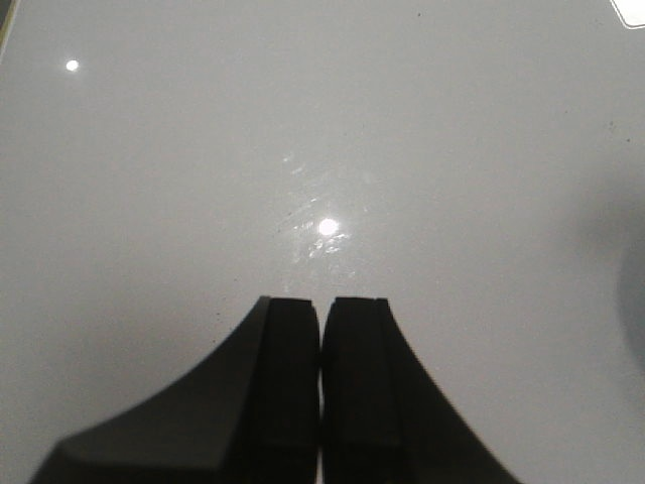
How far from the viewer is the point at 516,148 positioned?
41.2 cm

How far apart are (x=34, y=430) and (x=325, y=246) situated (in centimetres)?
24.8

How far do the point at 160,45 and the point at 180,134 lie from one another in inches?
5.18

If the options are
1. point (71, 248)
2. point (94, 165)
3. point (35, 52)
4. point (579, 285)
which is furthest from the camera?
point (35, 52)

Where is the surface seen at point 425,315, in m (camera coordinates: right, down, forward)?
(0.073, 0.068, 0.354)

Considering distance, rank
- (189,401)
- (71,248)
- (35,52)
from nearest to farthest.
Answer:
(189,401) → (71,248) → (35,52)

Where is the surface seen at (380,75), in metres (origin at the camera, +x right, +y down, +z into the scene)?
(0.055, -0.138, 0.473)

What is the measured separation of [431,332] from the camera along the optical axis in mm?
348

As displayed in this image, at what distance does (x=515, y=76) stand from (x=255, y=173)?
9.84 inches

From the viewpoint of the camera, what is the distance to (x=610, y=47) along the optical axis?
1.471 ft

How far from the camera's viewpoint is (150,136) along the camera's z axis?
18.82 inches

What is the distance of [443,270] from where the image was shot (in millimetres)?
369

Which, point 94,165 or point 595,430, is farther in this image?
point 94,165

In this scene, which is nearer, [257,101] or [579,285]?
[579,285]

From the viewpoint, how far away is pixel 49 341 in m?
0.389

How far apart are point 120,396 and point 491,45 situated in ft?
1.431

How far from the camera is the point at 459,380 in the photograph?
0.331 m

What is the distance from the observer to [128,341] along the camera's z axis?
1.243 ft

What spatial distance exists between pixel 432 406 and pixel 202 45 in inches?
20.46

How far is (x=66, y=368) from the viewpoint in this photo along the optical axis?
37.5cm

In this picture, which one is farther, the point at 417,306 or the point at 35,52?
the point at 35,52

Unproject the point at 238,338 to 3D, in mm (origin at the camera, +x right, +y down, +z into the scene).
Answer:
(-17, 23, 98)

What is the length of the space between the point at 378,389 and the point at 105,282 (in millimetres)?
374
